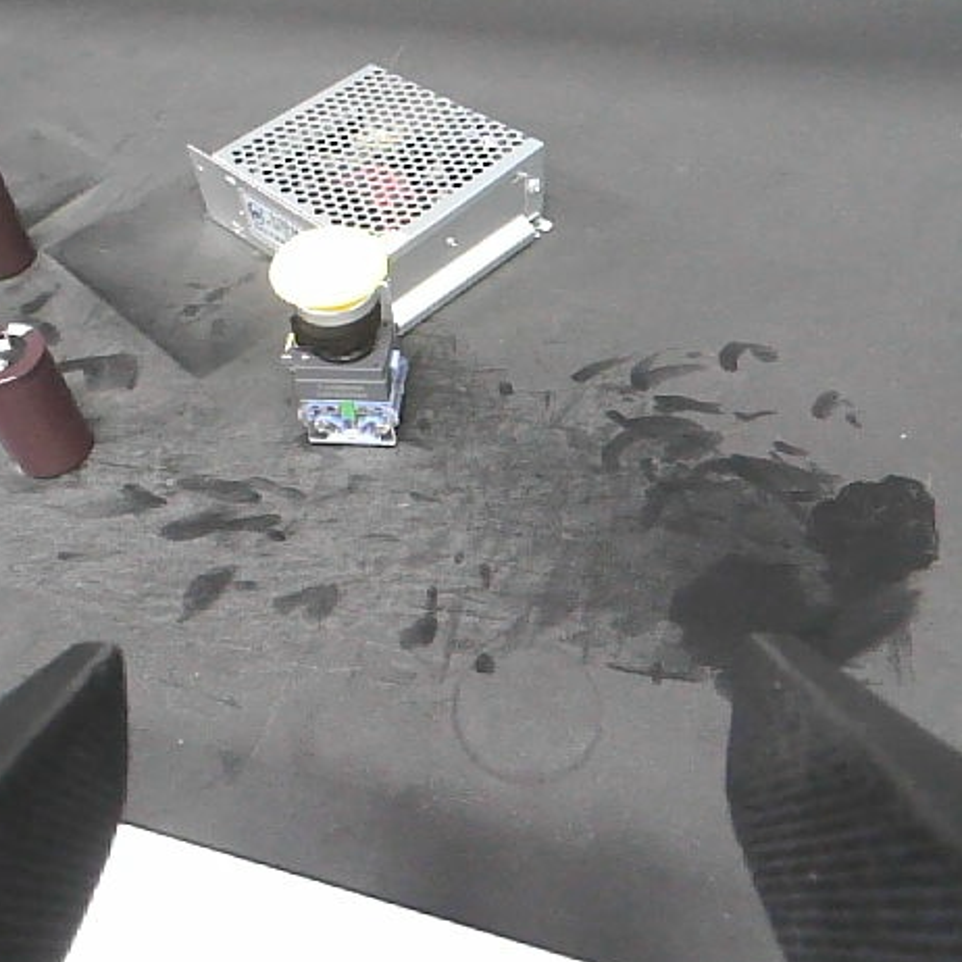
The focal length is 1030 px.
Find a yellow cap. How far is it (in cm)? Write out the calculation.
Pixel: (330, 269)
Endpoints: (269, 268), (386, 268)
Span in pixels = 386 - 269 = 117 px
True span ≈ 3.8 cm
Depth = focal length · true span / span in pixels = 1030 · 3.8 / 117 = 33.5 cm
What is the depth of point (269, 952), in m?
0.247
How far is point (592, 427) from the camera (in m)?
0.378
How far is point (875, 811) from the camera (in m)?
0.087
